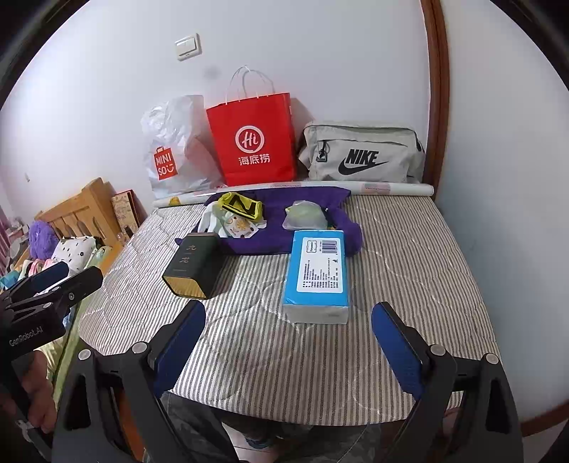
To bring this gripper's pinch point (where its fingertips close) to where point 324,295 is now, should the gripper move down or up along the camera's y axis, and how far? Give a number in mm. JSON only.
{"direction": "down", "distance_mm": 36}

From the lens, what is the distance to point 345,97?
1.861ft

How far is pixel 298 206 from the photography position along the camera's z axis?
0.479m

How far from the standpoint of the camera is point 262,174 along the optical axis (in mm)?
647

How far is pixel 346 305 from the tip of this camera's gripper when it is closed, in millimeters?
174

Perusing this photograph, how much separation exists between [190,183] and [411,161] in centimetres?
68.2

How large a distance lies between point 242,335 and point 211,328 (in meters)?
0.058

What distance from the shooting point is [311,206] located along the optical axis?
0.475 m

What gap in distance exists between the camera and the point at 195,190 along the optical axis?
63.6 centimetres

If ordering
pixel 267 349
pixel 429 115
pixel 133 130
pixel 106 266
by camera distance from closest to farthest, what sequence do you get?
1. pixel 267 349
2. pixel 429 115
3. pixel 133 130
4. pixel 106 266

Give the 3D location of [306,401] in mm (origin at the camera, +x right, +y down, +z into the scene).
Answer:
(22, 211, 236)

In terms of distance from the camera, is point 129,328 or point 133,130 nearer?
point 129,328

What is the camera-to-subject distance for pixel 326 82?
538mm

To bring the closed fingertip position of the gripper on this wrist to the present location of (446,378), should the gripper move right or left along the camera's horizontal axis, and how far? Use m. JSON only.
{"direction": "right", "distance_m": 0.054}

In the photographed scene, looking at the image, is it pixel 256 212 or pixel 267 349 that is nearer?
pixel 267 349

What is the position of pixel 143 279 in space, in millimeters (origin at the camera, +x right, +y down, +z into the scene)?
(-340, 87, 427)

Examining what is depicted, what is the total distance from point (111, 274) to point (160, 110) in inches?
19.58

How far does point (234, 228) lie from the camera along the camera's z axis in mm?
472

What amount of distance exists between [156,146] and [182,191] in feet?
0.574

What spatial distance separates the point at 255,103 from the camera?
50.4 centimetres

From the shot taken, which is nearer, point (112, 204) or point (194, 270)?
point (194, 270)

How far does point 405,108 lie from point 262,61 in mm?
487

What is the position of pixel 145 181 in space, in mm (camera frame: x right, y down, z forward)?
(-641, -272, 804)

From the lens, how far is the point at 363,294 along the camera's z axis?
0.352m

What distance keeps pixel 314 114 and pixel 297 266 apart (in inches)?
20.98

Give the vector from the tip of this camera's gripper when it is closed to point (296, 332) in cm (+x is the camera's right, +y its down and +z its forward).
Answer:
(1.0, 10.0, 18.7)

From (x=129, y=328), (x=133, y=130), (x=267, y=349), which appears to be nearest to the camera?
(x=267, y=349)
